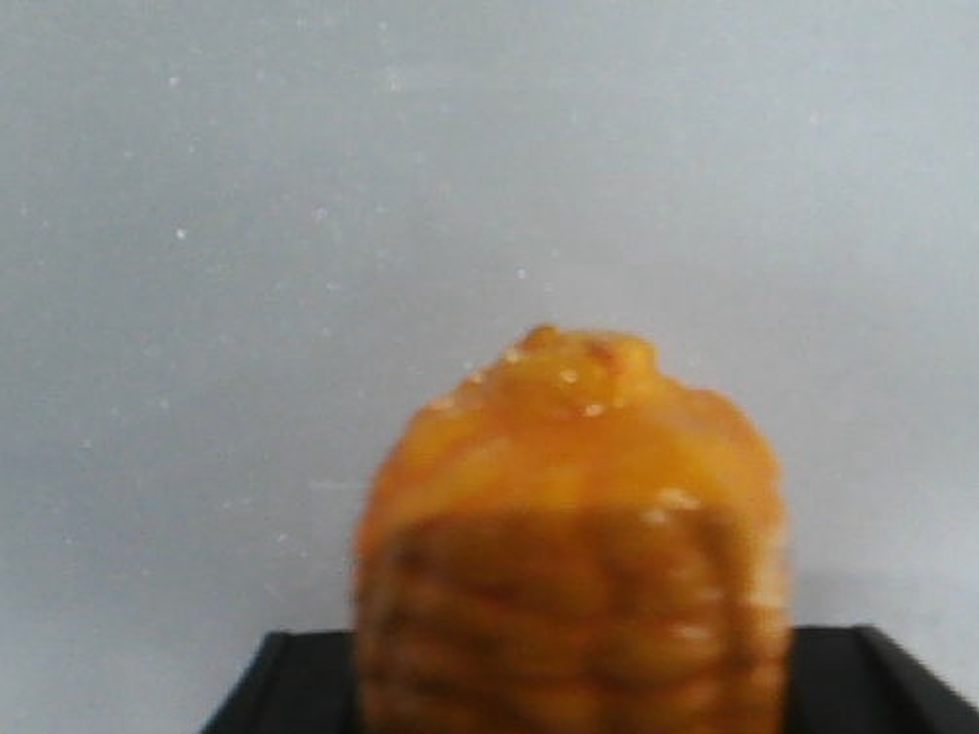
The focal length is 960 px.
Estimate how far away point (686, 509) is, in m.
0.086
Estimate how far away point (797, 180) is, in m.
0.109
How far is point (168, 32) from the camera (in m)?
0.104
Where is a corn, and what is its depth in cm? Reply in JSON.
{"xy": [571, 583], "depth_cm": 8.3}
